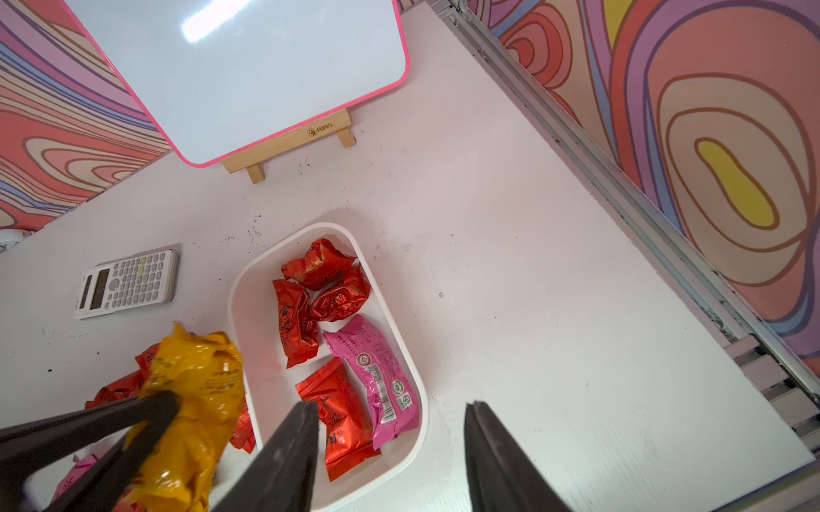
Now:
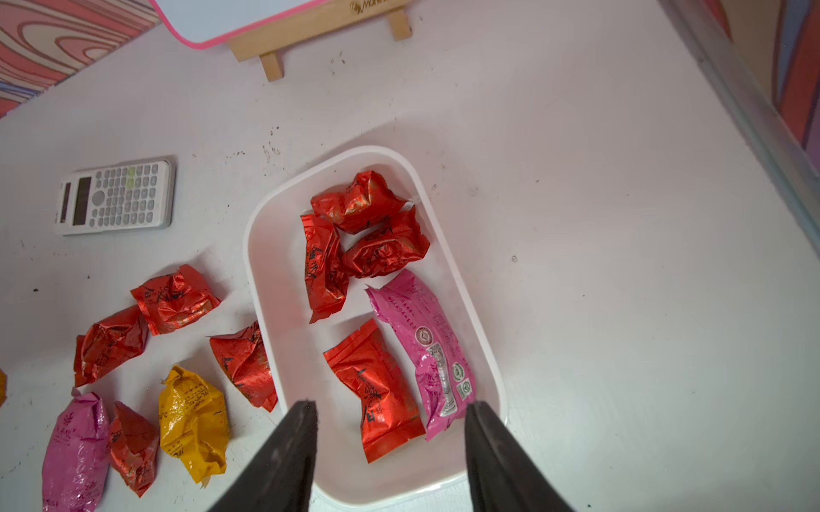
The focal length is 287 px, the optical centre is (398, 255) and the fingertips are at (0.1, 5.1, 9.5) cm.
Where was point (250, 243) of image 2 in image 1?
[233, 306]
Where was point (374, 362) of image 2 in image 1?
[337, 391]
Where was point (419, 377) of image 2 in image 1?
[369, 398]
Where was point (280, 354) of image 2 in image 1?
[258, 396]
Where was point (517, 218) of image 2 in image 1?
[440, 263]
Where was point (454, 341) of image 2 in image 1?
[394, 363]
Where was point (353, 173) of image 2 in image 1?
[310, 243]
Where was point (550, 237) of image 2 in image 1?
[466, 274]
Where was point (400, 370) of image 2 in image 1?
[359, 397]
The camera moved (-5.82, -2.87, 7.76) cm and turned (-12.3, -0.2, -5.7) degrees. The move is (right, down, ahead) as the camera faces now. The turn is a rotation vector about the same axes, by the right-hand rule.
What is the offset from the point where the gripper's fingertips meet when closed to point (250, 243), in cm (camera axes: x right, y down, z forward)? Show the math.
Same point in image 1: (233, 306)
Lens distortion: small, but non-square pixels can throw off triangulation
Depth by eye ≈ 26.7 cm
Right of the camera = (x − centre x) × depth / focal length = (250 − 398) × 26.7 / 287 = -13.8 cm
Down from the camera = (y − centre y) × depth / focal length = (243 − 255) × 26.7 / 287 = -1.1 cm
Offset = (right, down, depth) − fingertips = (-13.8, -1.1, 26.7) − (0.1, 5.1, 9.5) = (-13.9, -6.2, 17.2) cm
Would closing now pinch that exact spot? no
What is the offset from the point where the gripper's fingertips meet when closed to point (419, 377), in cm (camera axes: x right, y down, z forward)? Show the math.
Same point in image 1: (369, 398)
Lens distortion: small
Without the rotation = (369, 398) rotated by (12.3, 0.2, 5.7) degrees = (362, 324)
Shift in x = 362 − 419 = -57 px
Pixels from centre = 362 − 398 = -36 px
Depth = (focal length × move right − pixels from centre × move ahead) / shift = (287 × (-5.82) − (-36) × 7.76) / (-57) = (-1670.34 − (-279.36)) / (-57) = -1390.98 / (-57) = 24.4 cm
Right of the camera ≈ 1.8 cm
Down from the camera ≈ 9.6 cm
Offset = (right, down, depth) − fingertips = (1.8, 9.6, 24.4) − (0.1, 5.1, 9.5) = (1.7, 4.5, 14.9) cm
Would closing now pinch that exact spot? no
